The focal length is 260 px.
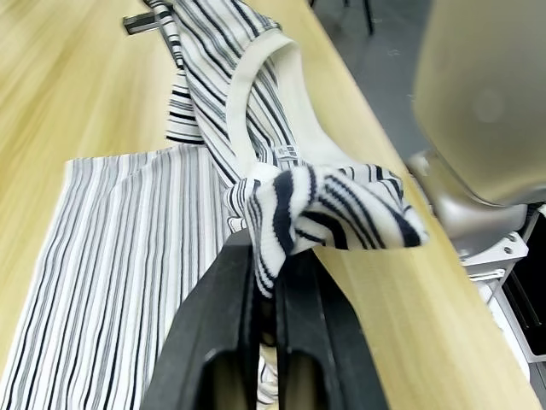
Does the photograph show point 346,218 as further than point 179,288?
No

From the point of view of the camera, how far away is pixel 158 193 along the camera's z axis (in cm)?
30.6

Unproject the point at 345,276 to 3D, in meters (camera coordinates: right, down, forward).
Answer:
(0.063, 0.051, 0.232)

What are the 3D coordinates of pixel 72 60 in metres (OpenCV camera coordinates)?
(-0.430, -0.336, 0.540)

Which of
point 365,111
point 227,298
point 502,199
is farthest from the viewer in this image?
point 365,111

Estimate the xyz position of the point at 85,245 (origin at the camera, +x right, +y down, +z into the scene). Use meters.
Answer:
(-0.204, 0.028, 0.277)

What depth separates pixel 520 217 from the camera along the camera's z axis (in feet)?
0.811

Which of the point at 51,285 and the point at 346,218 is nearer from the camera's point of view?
the point at 346,218

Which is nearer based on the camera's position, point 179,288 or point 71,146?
point 179,288

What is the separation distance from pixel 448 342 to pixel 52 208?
430 millimetres

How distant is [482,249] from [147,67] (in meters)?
0.599

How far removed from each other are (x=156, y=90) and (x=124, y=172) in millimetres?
191

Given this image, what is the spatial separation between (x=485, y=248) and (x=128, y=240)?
376 mm

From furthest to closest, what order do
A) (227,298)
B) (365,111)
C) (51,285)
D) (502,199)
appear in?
(365,111) > (51,285) > (502,199) > (227,298)

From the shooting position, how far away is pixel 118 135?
1.244 ft

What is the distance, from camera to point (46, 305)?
24.4cm

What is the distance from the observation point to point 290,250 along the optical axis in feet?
0.213

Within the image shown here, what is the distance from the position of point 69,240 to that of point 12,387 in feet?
0.458

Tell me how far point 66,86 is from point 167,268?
46.6cm

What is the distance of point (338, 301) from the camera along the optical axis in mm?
59

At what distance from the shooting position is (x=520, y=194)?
190 millimetres

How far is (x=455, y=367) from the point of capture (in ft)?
0.613

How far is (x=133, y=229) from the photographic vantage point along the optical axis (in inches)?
11.11
